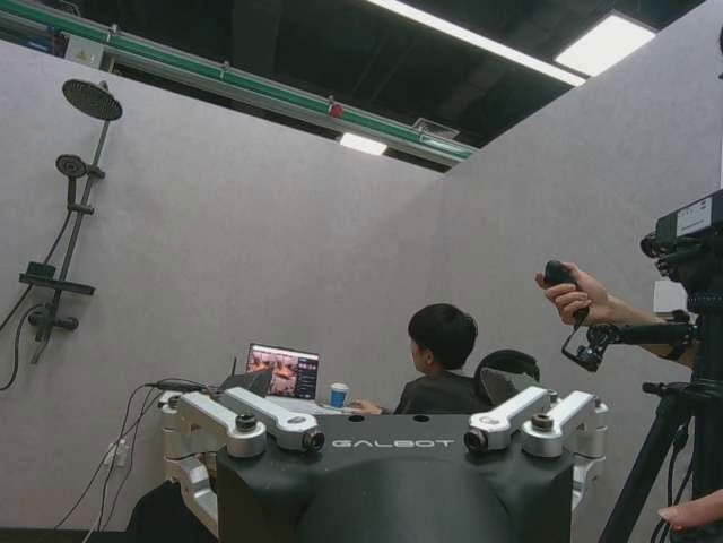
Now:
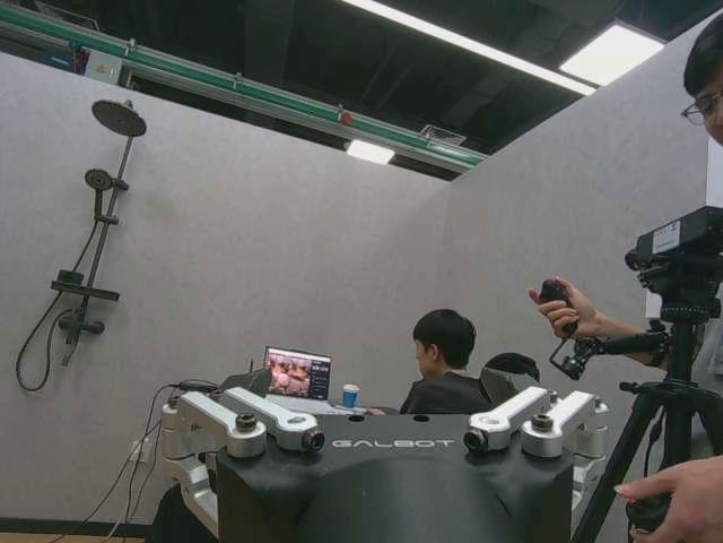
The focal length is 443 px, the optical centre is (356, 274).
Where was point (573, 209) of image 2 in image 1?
[573, 199]
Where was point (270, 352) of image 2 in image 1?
[254, 349]
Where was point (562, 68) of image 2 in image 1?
[556, 59]
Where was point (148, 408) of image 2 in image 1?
[123, 409]
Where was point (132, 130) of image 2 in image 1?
[107, 114]
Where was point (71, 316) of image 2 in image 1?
[42, 311]
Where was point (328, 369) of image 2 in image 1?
[315, 367]
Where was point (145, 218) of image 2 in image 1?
[122, 208]
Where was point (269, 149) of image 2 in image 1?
[255, 137]
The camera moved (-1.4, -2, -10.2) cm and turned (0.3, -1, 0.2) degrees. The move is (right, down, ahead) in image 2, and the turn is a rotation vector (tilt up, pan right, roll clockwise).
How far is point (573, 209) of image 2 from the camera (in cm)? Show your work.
Same point in image 1: (573, 199)
Lens distortion: small
With the camera's turn undone = (573, 199) rotated by (-0.3, 1, -0.2) degrees = (582, 200)
Shift in x = 582 − 573 = 9 px, too small to triangulate
Depth by eye ≈ 168.9 cm
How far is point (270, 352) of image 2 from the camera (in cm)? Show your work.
Same point in image 1: (254, 349)
Lens distortion: small
With the camera's turn undone = (254, 349) rotated by (-0.3, 1, -0.2) degrees = (262, 351)
Shift in x = 262 − 270 = -8 px, too small to triangulate
Depth by eye ≈ 220.2 cm
